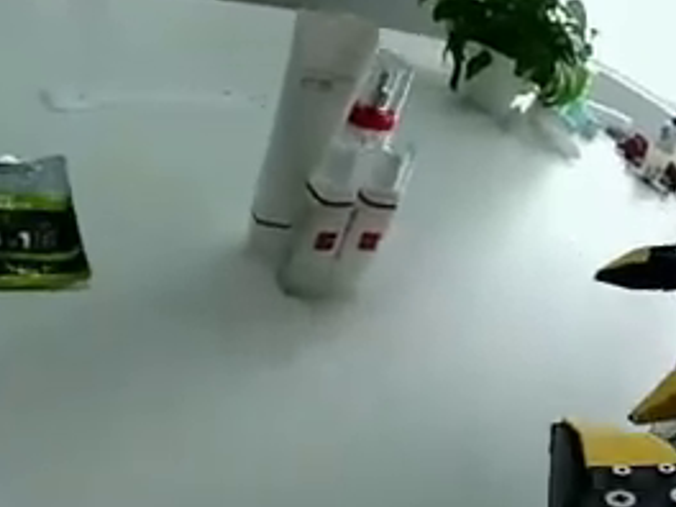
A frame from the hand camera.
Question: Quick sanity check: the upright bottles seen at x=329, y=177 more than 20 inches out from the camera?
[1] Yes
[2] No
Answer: [2]

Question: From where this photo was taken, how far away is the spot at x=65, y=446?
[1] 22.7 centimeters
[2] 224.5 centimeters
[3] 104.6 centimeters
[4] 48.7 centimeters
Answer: [1]

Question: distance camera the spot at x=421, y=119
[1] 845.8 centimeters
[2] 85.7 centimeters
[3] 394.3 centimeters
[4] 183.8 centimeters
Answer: [2]

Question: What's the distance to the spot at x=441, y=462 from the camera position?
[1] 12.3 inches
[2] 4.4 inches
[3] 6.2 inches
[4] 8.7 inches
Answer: [1]

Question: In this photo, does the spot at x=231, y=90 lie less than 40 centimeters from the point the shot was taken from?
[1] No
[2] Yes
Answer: [1]

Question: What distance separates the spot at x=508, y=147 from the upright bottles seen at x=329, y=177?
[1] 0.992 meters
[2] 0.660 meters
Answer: [2]

